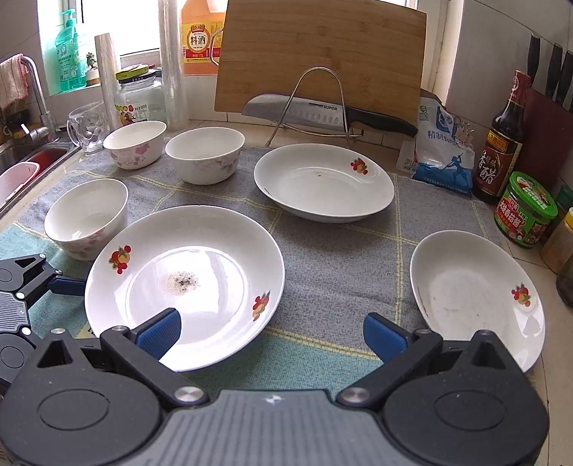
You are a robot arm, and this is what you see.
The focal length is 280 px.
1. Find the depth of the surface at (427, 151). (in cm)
In this image, the depth of the surface at (427, 151) is roughly 42.6 centimeters.
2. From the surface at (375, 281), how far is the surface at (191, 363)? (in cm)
distance from the surface at (375, 281) to the surface at (191, 363) is roughly 18.9 centimeters
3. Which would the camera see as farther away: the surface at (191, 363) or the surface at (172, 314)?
In terms of distance to the camera, between the surface at (191, 363) and the surface at (172, 314) the larger belongs to the surface at (191, 363).
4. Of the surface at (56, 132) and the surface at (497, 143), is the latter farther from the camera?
Nope.
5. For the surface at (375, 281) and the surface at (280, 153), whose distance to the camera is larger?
For the surface at (375, 281) versus the surface at (280, 153), the deeper object is the surface at (280, 153).
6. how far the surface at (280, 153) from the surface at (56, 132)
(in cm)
A straight line from the surface at (280, 153) to the surface at (56, 132) would be 68.9 centimeters long.
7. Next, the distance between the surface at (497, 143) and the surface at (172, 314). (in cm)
The vector from the surface at (497, 143) to the surface at (172, 314) has a length of 50.1 centimeters.
